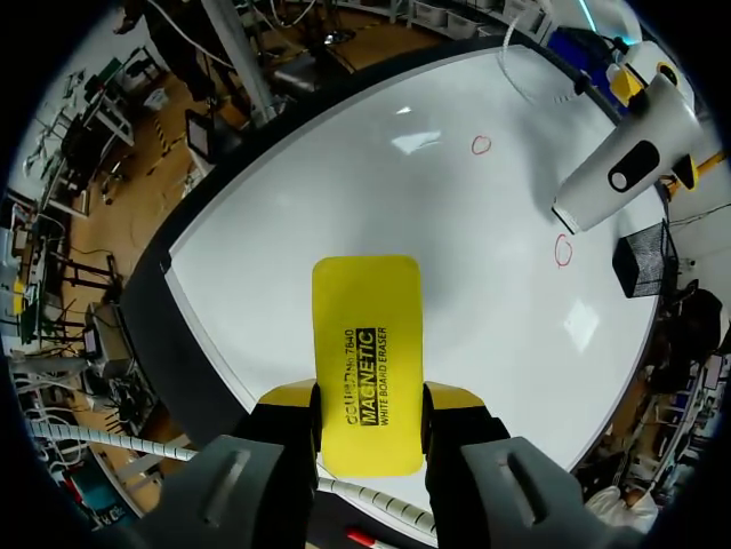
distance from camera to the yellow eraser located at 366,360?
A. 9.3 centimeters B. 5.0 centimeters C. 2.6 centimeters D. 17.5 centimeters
A
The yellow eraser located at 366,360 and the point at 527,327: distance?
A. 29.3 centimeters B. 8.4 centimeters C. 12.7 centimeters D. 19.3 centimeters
D
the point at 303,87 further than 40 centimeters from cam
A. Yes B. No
A
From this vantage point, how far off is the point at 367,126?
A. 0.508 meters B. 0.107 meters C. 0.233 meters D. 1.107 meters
C
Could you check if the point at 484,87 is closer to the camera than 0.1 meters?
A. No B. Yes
A
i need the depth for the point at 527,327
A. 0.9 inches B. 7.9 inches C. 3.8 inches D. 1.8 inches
B
